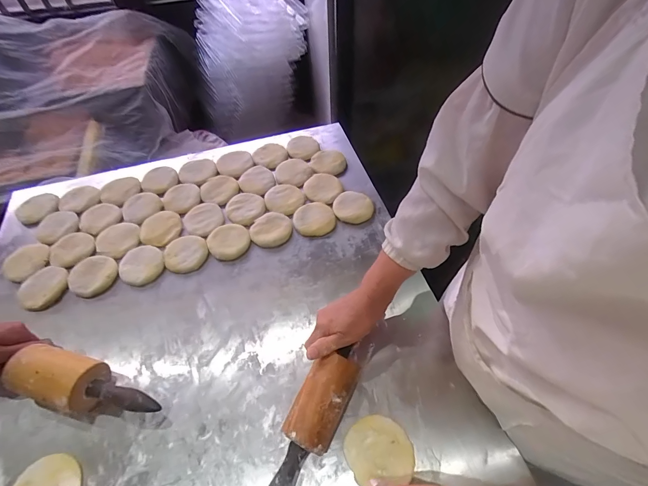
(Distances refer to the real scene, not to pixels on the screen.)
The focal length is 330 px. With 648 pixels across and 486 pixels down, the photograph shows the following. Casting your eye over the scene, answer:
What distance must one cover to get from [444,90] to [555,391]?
1064mm

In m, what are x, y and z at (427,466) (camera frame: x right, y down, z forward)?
(0.137, 0.297, 0.436)

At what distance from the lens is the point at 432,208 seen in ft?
1.272

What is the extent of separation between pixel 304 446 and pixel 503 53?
1.516 feet

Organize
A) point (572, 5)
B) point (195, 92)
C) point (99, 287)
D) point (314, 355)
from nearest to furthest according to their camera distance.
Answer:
point (572, 5) < point (314, 355) < point (99, 287) < point (195, 92)

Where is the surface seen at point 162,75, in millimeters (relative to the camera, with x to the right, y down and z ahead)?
(-528, -547, 1074)

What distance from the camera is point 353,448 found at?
437 mm

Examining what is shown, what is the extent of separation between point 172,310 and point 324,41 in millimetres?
1032

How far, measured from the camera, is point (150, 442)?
46.2cm

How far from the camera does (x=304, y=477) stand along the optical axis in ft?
1.409

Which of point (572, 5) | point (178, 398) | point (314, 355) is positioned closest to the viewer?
point (572, 5)

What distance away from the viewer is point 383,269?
44.1cm

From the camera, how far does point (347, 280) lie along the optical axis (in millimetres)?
610

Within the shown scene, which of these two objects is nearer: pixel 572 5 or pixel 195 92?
pixel 572 5

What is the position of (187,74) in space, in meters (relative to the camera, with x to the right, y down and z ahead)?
(-0.470, -0.578, 1.127)

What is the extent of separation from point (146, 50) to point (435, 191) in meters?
1.120

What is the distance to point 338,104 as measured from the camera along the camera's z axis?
1.008 metres

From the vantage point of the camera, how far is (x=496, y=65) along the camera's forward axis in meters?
0.286

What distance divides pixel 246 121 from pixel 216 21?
318mm

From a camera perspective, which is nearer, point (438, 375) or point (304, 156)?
point (438, 375)

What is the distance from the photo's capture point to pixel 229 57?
1032 millimetres

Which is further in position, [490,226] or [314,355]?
[314,355]

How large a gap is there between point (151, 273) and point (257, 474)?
0.381 metres
